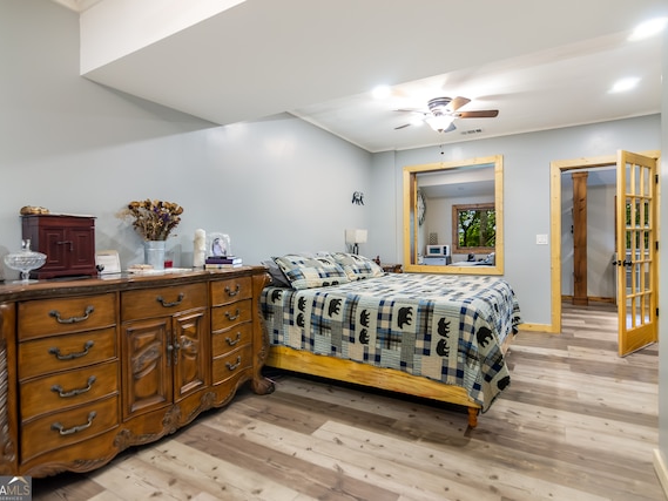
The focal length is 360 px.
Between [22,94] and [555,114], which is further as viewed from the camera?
[555,114]

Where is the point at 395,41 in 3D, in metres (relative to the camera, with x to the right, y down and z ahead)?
(0.34, -1.16, 2.02)

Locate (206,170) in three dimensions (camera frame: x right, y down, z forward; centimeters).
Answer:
(-110, -69, 313)

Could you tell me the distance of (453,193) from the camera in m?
8.45

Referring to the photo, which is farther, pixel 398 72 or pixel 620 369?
pixel 620 369

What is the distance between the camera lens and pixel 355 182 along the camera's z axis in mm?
5431

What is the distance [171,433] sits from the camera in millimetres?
2150

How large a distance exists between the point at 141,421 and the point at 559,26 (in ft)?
9.88

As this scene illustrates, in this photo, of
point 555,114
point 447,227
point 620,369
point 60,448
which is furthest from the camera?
point 447,227

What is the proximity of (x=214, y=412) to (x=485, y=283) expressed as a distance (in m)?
2.59

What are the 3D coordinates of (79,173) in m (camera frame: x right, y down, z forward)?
(-1.59, -0.48, 2.27)

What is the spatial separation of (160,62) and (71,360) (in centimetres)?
171

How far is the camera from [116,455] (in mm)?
1915

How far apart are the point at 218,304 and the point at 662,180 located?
253 cm

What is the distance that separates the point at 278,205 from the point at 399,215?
2406 mm

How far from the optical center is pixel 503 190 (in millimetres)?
4952

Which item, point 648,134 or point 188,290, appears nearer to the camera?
point 188,290

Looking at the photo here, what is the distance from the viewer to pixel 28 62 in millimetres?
2041

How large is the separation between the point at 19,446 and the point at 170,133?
7.17ft

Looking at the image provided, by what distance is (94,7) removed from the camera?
7.28ft

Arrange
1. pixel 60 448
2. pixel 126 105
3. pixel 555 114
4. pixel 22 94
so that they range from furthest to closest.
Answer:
pixel 555 114
pixel 126 105
pixel 22 94
pixel 60 448

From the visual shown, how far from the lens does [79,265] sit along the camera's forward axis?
1.99 m

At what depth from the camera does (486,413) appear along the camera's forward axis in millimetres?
2425
